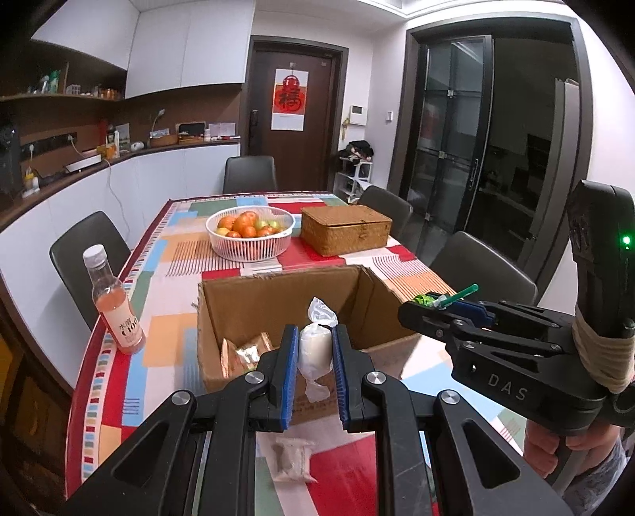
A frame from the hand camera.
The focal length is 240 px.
Camera distance of the open cardboard box at 285,317?
Answer: 35.5 cm
Who's farther from the camera here, the white wrapped candy at 315,347 or the worktop at 166,278?
Answer: the worktop
What's the distance to pixel 218,256 from the camera position?
Answer: 62.0 cm
From where the camera is, is pixel 318,211 the more distant one compared to pixel 138,187? Yes or no?
Answer: no
Could you estimate how far pixel 250,167 is from the camera?
Answer: 161.4 cm
Work out how far pixel 197,255 is from the camera's viewpoint.
Answer: 61.8 cm
